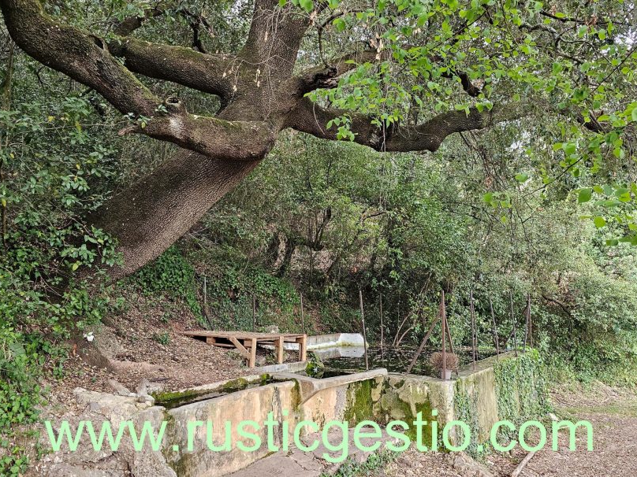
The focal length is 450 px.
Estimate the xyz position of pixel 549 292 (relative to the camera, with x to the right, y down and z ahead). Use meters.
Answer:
(5.94, 1.39, 11.47)

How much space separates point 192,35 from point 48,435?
5.64 metres

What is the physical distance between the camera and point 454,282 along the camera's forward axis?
9981mm

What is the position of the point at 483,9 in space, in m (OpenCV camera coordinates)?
(1.10, -1.53, 2.99)

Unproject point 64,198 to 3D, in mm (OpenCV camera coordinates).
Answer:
(-2074, -325, 3662)

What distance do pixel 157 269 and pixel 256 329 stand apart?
2.32m

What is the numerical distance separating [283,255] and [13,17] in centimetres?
814

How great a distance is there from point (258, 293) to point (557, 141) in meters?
6.45

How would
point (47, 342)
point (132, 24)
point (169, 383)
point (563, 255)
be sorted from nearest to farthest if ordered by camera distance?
1. point (47, 342)
2. point (169, 383)
3. point (132, 24)
4. point (563, 255)

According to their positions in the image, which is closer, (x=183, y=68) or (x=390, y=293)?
(x=183, y=68)

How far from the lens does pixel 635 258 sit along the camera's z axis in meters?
12.2

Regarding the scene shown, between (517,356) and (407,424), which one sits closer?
(407,424)

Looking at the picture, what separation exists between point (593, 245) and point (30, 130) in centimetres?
1379

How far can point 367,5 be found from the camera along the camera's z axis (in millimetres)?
4631

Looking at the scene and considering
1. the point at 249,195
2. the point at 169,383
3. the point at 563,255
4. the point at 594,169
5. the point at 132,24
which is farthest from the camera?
the point at 563,255

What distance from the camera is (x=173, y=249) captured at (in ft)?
27.0

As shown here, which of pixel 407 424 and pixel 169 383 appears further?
pixel 407 424

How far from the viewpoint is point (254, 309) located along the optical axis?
859cm

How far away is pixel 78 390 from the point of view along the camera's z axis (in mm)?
3830

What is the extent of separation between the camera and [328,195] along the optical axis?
29.0 ft

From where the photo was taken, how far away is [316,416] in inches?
222

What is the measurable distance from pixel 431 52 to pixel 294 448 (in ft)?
14.3

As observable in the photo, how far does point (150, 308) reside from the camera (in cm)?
719
